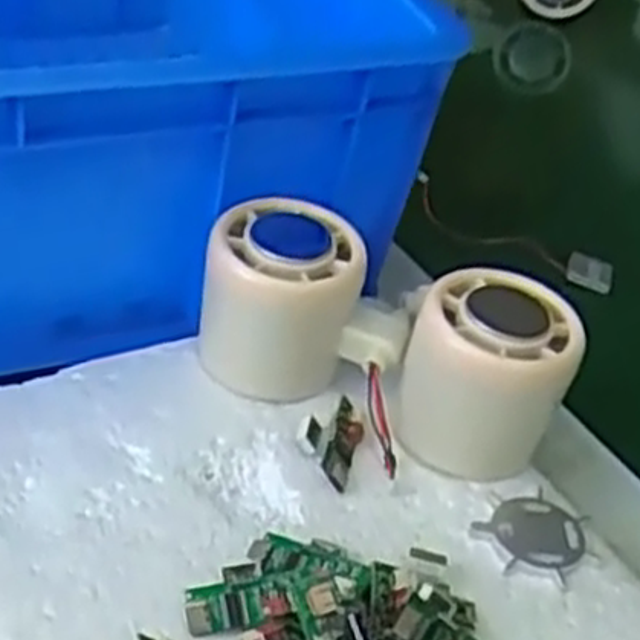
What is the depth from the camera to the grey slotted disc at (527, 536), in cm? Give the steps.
Edge pixels: (470, 522), (565, 584)
True span across the line of sight ≈ 3.8 cm
Span in the image = √((565 − 470)² + (584 − 522)²) = 113 px
Focal length ≈ 1110 px
Distance = focal length × true span / span in the image = 1110 × 3.8 / 113 = 37.3 cm
